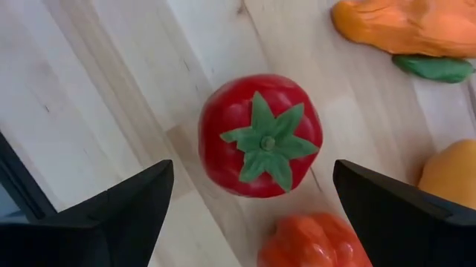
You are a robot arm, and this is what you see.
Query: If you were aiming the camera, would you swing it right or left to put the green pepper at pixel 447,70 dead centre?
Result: Right
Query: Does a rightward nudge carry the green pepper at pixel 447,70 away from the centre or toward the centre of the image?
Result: Away from the centre
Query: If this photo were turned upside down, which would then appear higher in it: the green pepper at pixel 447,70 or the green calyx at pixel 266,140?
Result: The green calyx
